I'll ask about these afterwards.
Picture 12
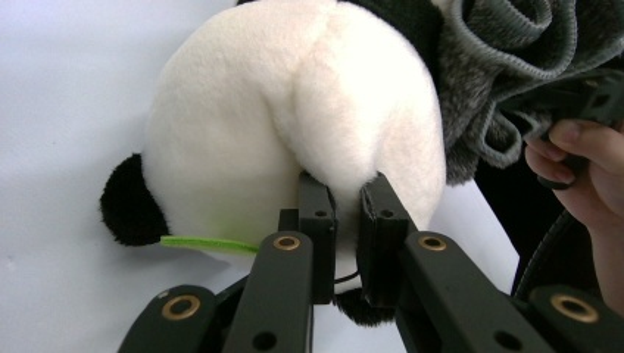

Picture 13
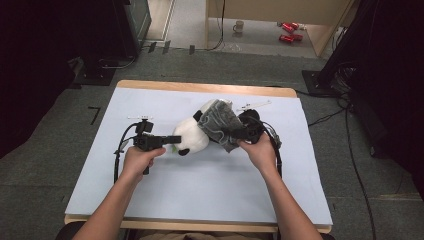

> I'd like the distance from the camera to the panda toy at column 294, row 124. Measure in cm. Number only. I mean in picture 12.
9.2
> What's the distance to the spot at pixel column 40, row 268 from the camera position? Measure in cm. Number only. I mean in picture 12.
11.5
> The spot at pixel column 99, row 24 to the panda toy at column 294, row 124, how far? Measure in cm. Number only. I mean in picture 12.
15.1
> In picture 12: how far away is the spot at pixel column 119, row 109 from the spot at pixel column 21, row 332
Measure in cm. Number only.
10.1
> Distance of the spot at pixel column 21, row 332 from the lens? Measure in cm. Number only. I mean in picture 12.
10.6
